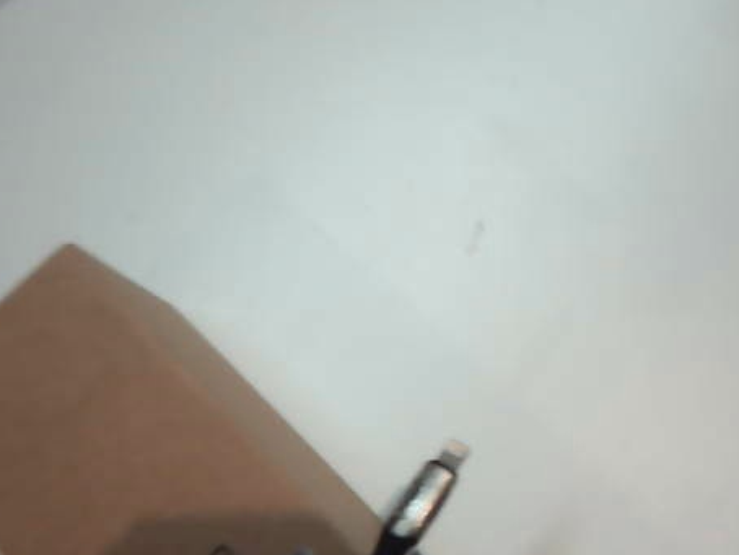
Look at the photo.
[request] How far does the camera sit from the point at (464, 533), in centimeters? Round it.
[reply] 24 centimeters.
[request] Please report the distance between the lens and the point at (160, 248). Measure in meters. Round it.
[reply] 0.30 meters.
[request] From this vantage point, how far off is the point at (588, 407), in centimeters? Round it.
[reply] 24 centimeters.
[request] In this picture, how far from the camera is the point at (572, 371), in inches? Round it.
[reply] 10 inches.
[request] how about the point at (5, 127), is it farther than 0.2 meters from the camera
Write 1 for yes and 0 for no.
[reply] 1
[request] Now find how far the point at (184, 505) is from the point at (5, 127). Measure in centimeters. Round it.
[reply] 22 centimeters.
